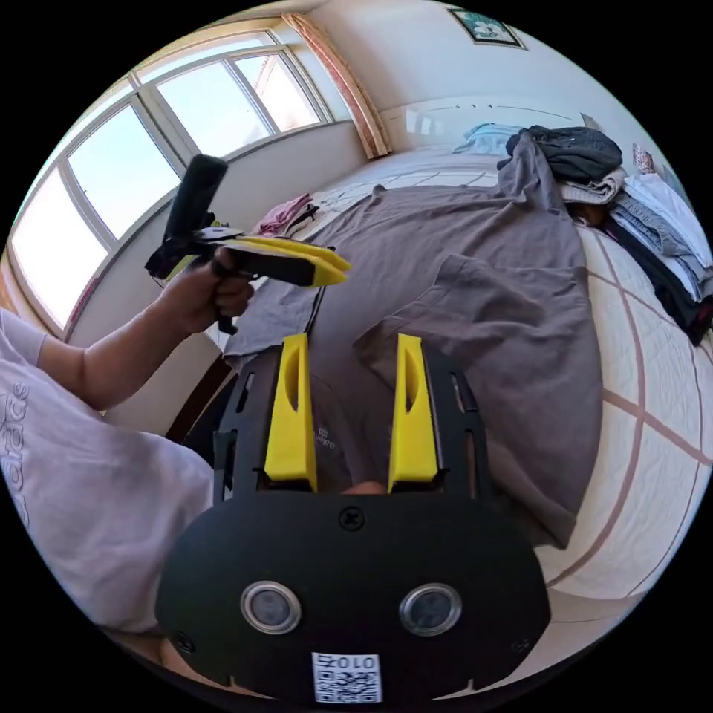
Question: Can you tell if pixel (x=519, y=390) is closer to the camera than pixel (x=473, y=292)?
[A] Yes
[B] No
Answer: A

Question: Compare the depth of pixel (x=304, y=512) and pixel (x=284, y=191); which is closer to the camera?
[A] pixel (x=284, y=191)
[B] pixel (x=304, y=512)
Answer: B

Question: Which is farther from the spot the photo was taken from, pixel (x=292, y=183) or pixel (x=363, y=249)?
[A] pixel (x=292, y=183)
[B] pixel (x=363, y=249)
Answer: A

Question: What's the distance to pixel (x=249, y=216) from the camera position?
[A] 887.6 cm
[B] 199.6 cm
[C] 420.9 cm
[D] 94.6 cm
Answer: D

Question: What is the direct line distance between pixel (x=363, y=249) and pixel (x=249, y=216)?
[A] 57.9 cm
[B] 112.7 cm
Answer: B

